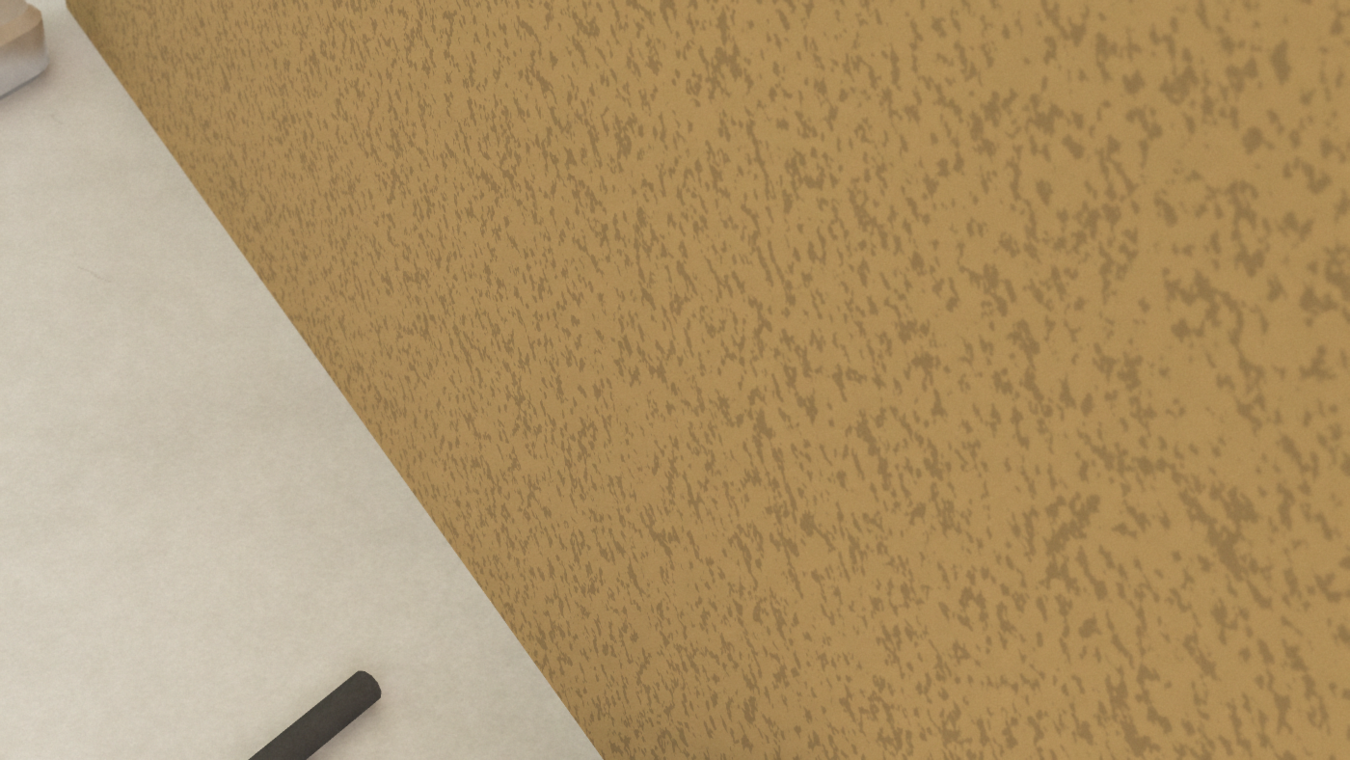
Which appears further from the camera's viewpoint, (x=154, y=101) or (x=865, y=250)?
(x=154, y=101)

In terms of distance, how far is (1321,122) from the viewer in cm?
12.1

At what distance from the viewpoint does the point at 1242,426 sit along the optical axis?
13.4 centimetres

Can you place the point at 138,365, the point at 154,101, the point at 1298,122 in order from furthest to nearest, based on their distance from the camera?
the point at 154,101 → the point at 138,365 → the point at 1298,122

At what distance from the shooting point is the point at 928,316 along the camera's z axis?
0.17 meters

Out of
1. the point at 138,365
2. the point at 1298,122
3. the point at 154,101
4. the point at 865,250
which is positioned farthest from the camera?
the point at 154,101

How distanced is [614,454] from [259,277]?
12.9cm

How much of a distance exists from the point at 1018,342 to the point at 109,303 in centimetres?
21.1

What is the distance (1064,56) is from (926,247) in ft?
0.08

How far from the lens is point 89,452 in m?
0.31

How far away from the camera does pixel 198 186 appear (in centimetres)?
36.5

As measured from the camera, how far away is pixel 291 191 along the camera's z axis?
31.4cm

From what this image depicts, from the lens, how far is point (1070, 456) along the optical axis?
5.99 inches

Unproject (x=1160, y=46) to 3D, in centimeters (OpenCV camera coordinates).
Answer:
(2.7, -1.8, 13.2)

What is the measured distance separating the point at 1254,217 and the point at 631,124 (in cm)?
8.4

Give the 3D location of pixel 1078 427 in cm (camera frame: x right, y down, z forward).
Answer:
(2.5, 0.3, 15.0)

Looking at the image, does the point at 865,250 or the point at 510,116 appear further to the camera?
the point at 510,116

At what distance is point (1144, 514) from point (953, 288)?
0.02 m

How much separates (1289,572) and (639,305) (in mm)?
89

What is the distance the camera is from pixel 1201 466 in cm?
13.9

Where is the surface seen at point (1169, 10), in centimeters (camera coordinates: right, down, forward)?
(2.7, -2.0, 13.1)

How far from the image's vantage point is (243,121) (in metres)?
0.33

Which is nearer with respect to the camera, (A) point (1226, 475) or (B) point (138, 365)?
(A) point (1226, 475)
